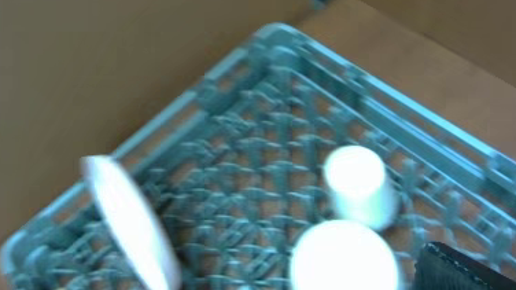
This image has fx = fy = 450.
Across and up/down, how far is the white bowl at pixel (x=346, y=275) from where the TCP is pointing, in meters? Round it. right 0.14; down 0.26
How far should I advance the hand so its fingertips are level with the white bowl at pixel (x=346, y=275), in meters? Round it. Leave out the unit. 0.25
